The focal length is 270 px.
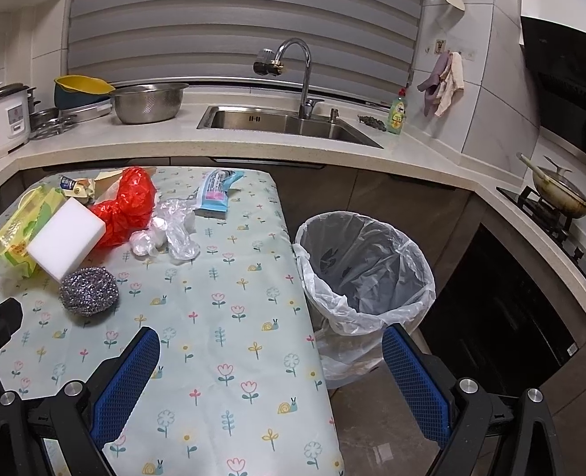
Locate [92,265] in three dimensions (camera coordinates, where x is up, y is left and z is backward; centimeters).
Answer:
(-3.5, 28.2, -31.5)

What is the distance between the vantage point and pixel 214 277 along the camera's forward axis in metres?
0.342

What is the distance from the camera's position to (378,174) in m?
0.762

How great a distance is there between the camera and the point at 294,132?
3.561 feet

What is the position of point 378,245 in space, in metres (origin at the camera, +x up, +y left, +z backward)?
(-0.014, -0.173, -0.542)

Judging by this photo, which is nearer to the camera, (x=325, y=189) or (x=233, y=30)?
(x=325, y=189)

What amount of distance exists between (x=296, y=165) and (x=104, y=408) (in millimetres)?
684

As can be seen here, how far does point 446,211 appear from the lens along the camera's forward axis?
2.966ft

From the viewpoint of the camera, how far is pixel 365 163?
720mm

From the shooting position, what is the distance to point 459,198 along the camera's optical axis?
34.59 inches

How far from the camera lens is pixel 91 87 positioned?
2.648ft

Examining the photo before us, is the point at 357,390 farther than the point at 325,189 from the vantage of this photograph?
Yes

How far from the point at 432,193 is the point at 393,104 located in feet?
1.650

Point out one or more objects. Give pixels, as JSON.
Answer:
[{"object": "pan", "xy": [559, 196]}]

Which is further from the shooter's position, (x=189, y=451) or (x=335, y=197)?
(x=335, y=197)

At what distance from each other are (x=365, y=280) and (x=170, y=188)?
462mm

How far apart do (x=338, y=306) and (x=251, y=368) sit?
139mm

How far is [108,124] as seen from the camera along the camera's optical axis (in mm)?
709
